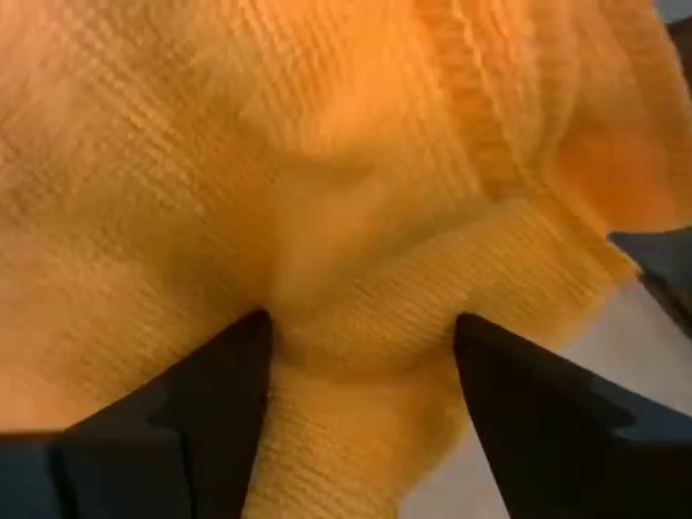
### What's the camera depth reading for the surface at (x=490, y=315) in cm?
11.0 centimetres.

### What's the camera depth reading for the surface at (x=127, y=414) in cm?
5.9 centimetres.

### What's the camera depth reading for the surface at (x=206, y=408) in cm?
6.3 centimetres.

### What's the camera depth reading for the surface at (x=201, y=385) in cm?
6.7 centimetres.

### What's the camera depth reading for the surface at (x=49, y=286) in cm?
8.6 centimetres.

